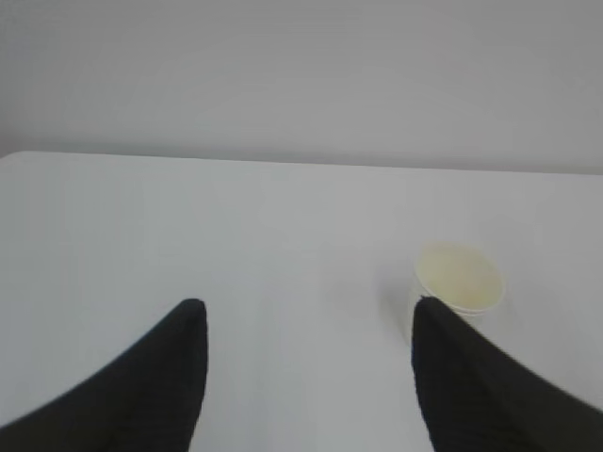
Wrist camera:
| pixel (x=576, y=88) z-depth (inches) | 21.2 |
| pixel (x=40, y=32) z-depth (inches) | 19.5 |
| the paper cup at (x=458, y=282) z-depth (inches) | 15.1 |
